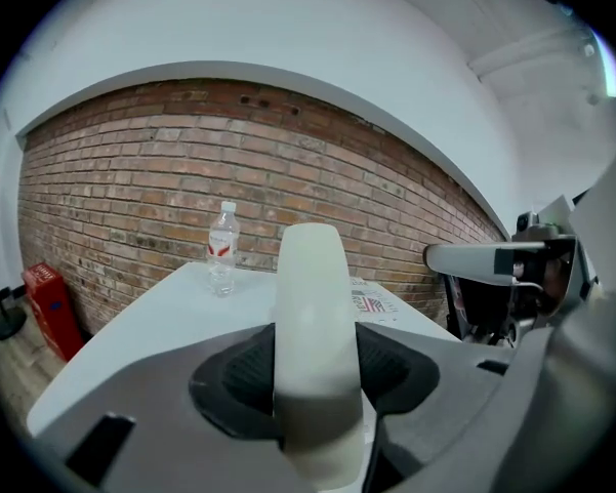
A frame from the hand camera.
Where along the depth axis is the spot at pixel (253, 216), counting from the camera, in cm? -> 52.7 centimetres
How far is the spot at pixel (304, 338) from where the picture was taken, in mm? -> 72 millimetres
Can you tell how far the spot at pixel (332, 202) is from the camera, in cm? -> 58.4 centimetres
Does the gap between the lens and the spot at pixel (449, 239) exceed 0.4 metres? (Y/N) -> Y
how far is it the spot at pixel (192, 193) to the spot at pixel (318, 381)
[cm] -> 62.5 centimetres
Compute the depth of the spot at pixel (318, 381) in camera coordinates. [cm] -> 6.4 centimetres
